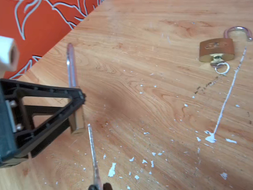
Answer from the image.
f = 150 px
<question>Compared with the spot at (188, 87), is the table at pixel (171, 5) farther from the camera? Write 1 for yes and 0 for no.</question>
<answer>1</answer>
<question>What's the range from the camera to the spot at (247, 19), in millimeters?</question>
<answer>348 millimeters</answer>
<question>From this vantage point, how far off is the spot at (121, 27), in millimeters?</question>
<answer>487 millimeters</answer>
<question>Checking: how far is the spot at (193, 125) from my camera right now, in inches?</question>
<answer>9.5 inches</answer>
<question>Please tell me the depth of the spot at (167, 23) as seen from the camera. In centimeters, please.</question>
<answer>42.4 centimeters</answer>
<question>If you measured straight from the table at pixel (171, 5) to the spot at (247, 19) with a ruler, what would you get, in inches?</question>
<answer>7.5 inches</answer>
